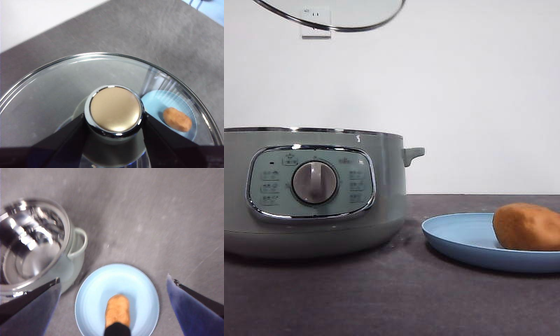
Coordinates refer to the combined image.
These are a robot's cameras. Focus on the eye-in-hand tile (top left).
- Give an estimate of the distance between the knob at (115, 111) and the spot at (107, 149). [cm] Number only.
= 2.9
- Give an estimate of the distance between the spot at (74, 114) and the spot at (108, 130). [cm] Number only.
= 5.2
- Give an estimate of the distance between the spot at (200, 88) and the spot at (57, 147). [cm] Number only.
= 63.2
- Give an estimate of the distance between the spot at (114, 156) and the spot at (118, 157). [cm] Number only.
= 0.3
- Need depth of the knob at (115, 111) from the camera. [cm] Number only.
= 10.2
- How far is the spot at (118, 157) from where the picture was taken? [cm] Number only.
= 10.8
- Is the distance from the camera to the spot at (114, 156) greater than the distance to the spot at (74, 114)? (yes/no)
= no
